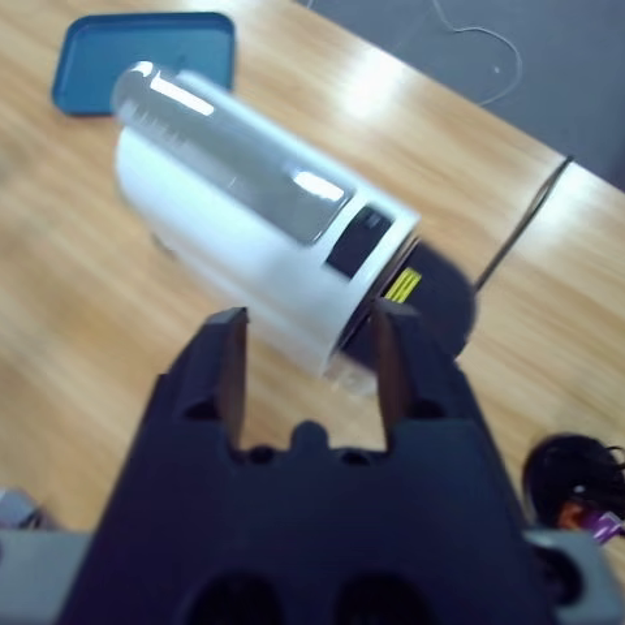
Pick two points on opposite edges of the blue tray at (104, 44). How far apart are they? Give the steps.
Actual span ≈ 23.6 cm
Opposite edges: (58, 64), (231, 61)
Apparent span = √((231 - 58)² + (64 - 61)²) = 173 px
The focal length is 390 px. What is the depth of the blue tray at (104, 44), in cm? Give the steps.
Distance from the camera = focal length × actual span / apparent span = 390 × 23.6 / 173 = 53.2 cm
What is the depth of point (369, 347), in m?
0.262
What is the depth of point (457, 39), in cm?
151.5
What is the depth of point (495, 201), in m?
0.478
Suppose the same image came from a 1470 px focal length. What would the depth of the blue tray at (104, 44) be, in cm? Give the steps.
Distance from the camera = focal length × actual span / apparent span = 1470 × 23.6 / 173 = 200.5 cm
